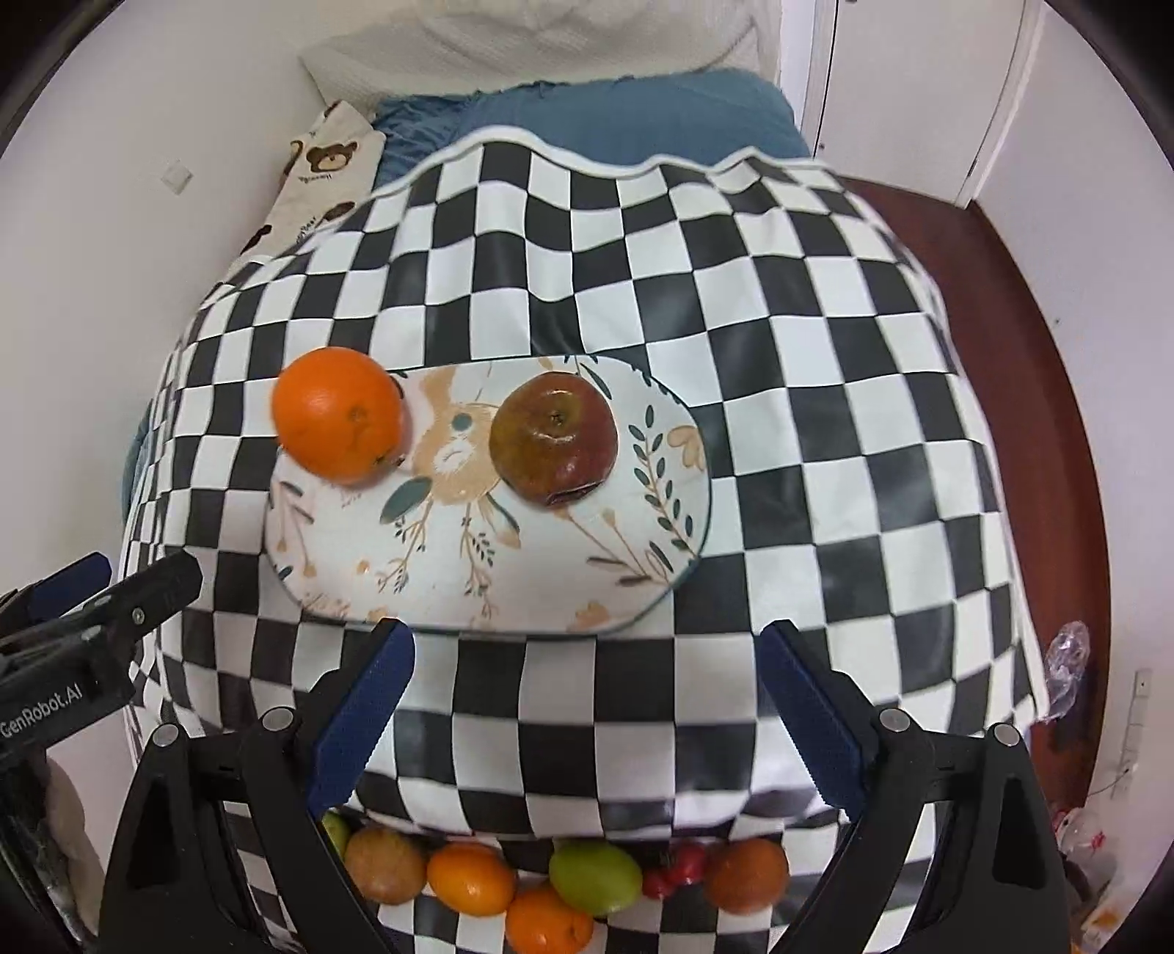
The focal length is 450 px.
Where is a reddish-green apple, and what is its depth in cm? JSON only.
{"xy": [555, 438], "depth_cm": 20.8}
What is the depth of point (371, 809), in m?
0.20
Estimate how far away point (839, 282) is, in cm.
22.7
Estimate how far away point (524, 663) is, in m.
0.21
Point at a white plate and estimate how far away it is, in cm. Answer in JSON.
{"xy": [513, 579], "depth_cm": 23.7}
